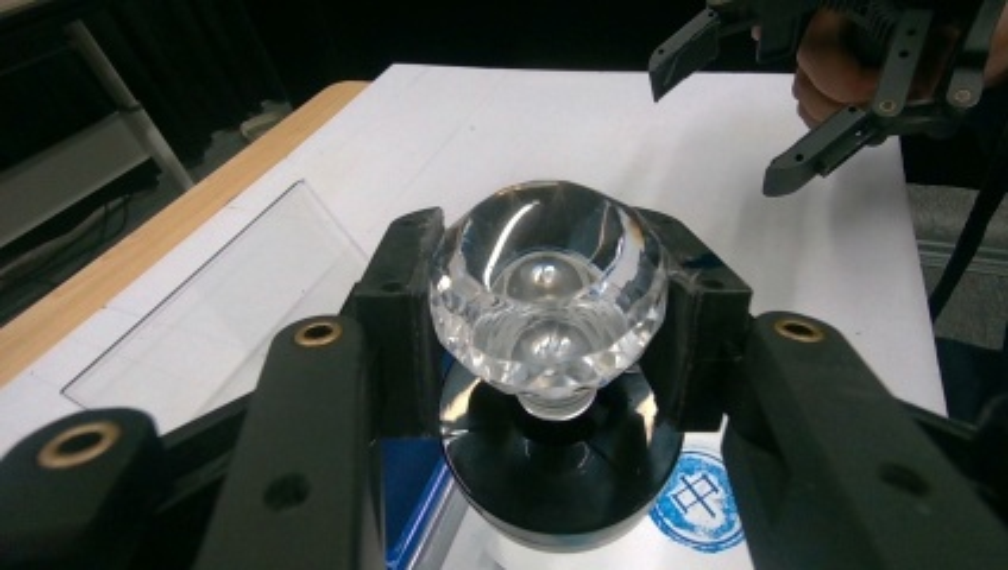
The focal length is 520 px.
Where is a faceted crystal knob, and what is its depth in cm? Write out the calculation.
Location: (550, 260)
Edges: (473, 208), (623, 366)
Apparent size = √((623 − 473)² + (366 − 208)²) = 218 px
Real size ≈ 4.1 cm
Depth = focal length × real size / apparent size = 520 × 4.1 / 218 = 9.8 cm
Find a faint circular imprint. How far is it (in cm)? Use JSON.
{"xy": [695, 511], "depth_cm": 21.0}
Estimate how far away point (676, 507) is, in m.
0.212
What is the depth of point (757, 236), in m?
0.319
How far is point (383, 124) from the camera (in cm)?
50.4
